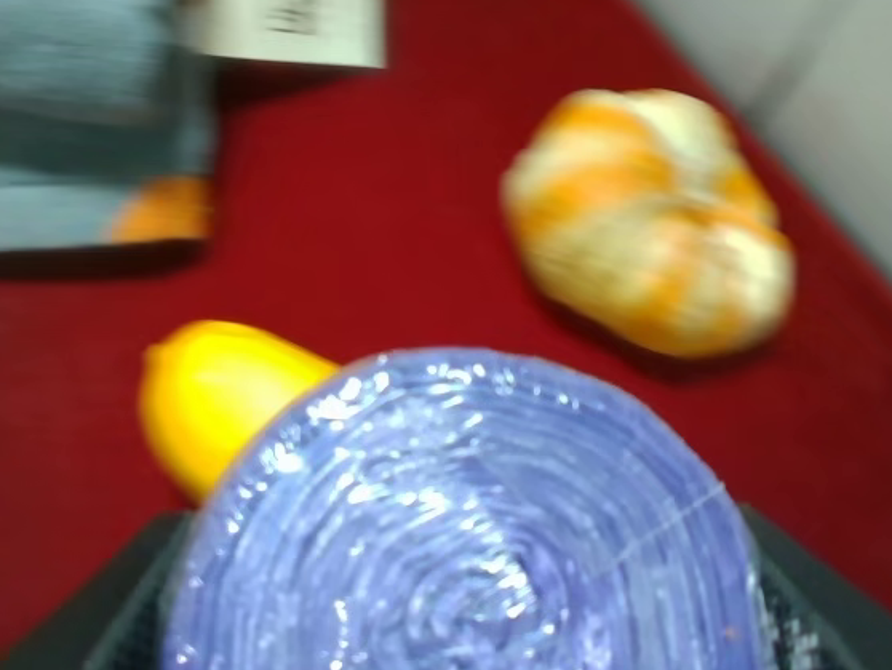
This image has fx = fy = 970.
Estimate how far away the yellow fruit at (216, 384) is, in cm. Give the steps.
Physical span ≈ 5.2 cm
Endpoints: (151, 448), (268, 334)
Span in the image = √((268 - 151)² + (448 - 334)²) = 163 px
Distance from the camera = focal length × physical span / span in the image = 970 × 5.2 / 163 = 30.9 cm
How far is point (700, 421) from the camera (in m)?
0.368
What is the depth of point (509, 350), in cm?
36.9
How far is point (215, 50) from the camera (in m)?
0.380
